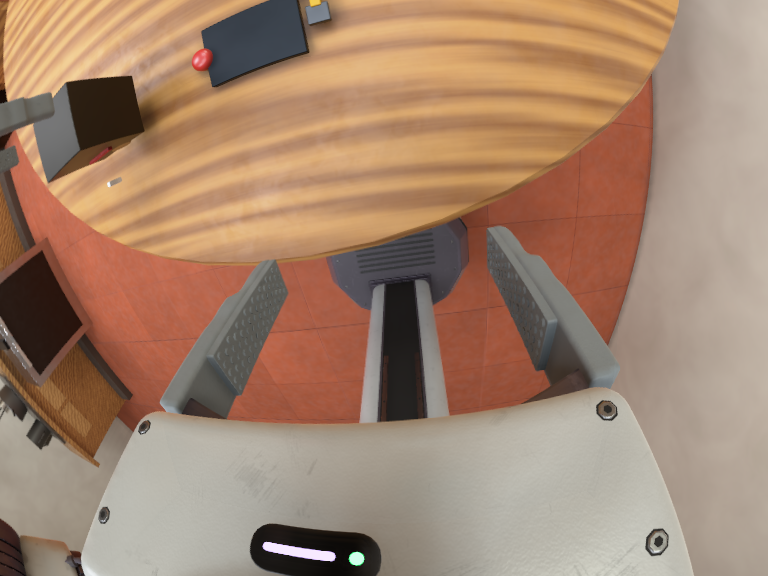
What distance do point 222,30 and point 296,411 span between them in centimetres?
222.5

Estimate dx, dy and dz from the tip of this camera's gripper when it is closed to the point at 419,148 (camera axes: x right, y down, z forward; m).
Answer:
(0.050, -0.179, 0.234)

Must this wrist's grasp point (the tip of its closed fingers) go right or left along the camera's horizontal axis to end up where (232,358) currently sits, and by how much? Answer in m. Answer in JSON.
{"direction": "left", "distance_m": 0.054}

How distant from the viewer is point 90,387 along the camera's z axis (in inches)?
71.70

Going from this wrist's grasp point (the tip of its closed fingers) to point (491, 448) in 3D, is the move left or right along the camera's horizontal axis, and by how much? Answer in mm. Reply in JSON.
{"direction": "right", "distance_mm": 18}

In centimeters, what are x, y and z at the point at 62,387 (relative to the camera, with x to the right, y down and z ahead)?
(-294.2, 91.0, 148.4)

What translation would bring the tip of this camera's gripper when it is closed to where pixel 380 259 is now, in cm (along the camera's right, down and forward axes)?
(-1.0, -8.7, 89.7)

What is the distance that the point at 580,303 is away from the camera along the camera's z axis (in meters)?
1.429

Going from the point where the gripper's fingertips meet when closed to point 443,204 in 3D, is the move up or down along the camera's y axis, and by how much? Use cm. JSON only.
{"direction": "up", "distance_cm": 11.0}

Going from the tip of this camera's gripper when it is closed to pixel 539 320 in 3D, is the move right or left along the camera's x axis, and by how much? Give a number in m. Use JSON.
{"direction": "right", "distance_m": 0.048}

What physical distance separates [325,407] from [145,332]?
1.450 meters

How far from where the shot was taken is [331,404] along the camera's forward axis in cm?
195.5

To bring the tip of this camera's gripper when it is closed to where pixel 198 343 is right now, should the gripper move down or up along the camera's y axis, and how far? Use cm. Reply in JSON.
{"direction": "down", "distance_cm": 3.3}

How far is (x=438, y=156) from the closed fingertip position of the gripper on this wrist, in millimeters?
303

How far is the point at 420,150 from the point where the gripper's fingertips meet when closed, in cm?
29.8

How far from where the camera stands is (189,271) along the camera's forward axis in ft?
4.555

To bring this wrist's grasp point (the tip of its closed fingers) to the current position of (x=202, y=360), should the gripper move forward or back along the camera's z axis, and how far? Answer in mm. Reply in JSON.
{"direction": "back", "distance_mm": 59}

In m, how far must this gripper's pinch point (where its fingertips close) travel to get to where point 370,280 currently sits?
0.949

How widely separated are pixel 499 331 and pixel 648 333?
89.3 cm

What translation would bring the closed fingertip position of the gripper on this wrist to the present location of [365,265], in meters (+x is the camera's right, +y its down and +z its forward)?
(-0.064, -0.067, 0.912)
